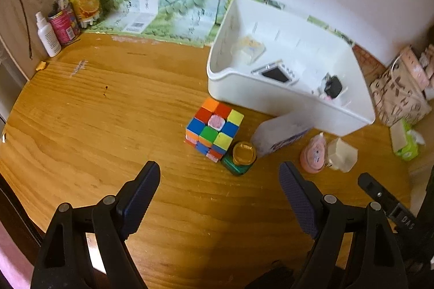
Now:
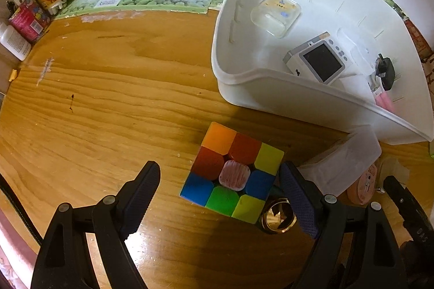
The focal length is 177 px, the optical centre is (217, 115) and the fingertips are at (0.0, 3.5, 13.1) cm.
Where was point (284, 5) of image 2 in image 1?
[252, 43]
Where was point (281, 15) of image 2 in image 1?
[250, 50]
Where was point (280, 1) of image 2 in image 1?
[250, 41]
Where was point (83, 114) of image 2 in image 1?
[115, 99]
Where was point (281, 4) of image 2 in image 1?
[250, 43]
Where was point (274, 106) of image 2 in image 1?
[244, 99]
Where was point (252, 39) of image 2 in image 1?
[230, 64]
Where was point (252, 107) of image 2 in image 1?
[229, 101]
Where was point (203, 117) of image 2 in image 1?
[198, 106]
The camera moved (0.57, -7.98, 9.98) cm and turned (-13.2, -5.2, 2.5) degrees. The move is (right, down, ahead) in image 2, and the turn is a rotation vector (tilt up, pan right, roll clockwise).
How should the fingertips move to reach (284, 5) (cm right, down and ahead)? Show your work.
Match in image 1: (252, 43)
Lens distortion: too large to triangulate
Depth by eye: about 18.0 cm
Right of the camera: about 8.5 cm
Down from the camera: about -14.0 cm
Offset = (right, down, depth) - fingertips = (8.5, -14.0, 18.0) - (0.0, 3.5, 13.1) = (8.5, -17.5, 4.9) cm
If I closed now, would that point be between the fingertips? no
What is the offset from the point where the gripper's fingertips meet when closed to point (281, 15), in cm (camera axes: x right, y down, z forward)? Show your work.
Match in image 1: (250, 50)
Lens distortion: too large to triangulate
Depth by eye: about 17.6 cm
Right of the camera: about 7.6 cm
Down from the camera: about -12.0 cm
Offset = (right, down, depth) - fingertips = (7.6, -12.0, 17.6) - (0.0, 3.5, 13.1) = (7.6, -15.5, 4.5) cm
If I closed now, would that point be between the fingertips? no
